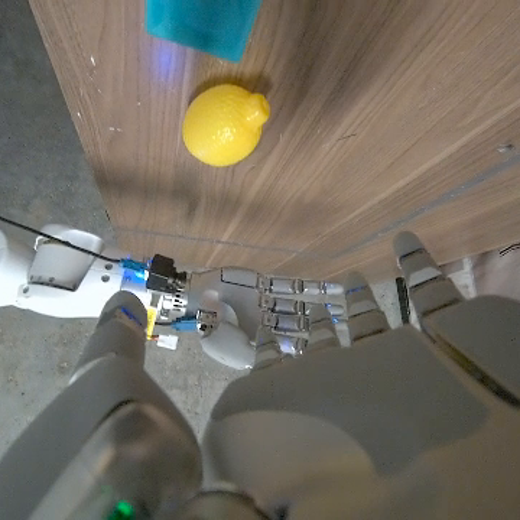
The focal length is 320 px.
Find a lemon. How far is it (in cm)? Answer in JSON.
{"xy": [227, 114], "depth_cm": 26.0}
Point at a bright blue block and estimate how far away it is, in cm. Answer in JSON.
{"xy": [204, 23], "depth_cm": 16.9}
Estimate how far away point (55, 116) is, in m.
0.928
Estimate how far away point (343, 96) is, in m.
0.284
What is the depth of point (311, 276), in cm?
92.1
